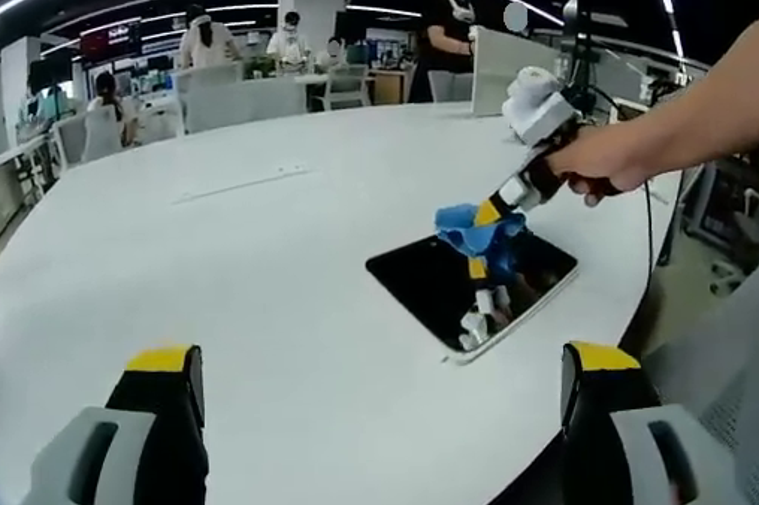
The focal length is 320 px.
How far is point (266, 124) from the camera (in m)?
1.060
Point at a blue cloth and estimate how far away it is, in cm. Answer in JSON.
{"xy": [471, 239], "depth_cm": 37.1}
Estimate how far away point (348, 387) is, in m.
0.224
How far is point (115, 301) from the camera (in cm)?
27.7
